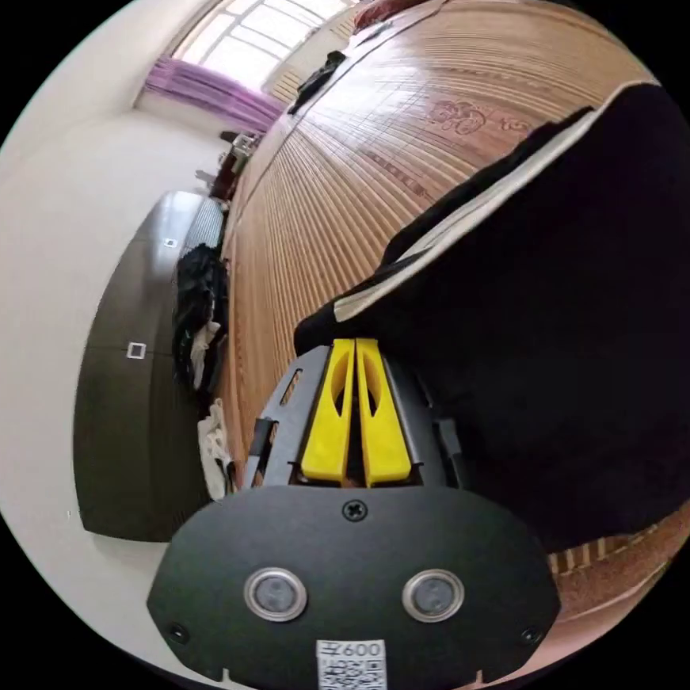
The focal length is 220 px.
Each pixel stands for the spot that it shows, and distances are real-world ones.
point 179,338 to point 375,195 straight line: 912 millimetres
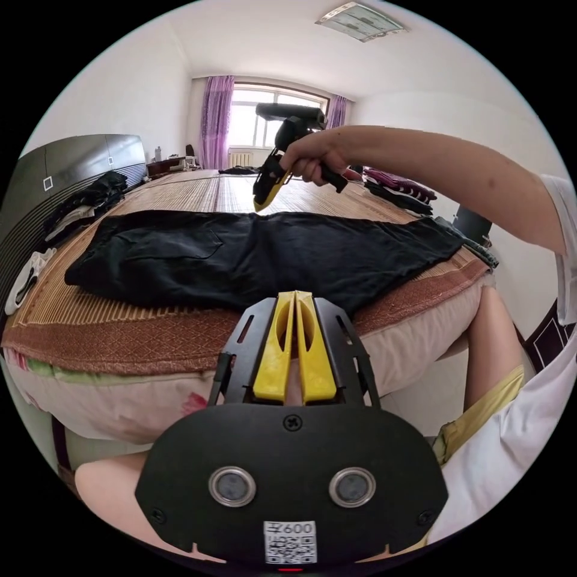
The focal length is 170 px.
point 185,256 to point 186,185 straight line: 1226 millimetres
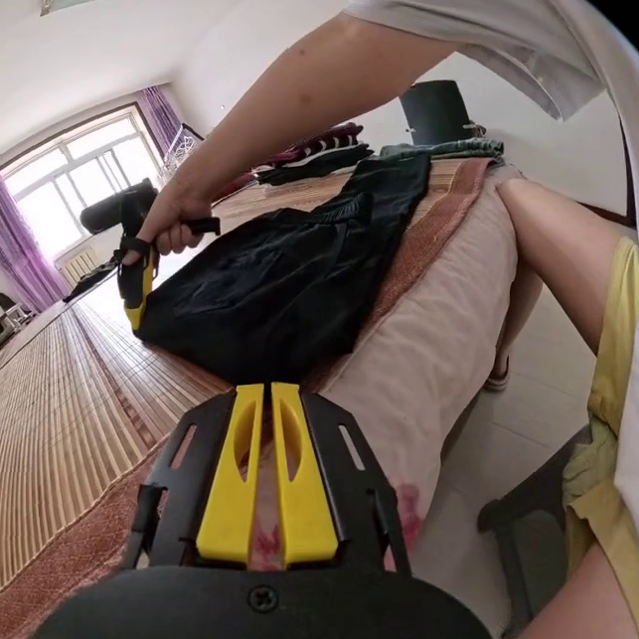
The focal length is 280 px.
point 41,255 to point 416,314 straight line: 5943 millimetres
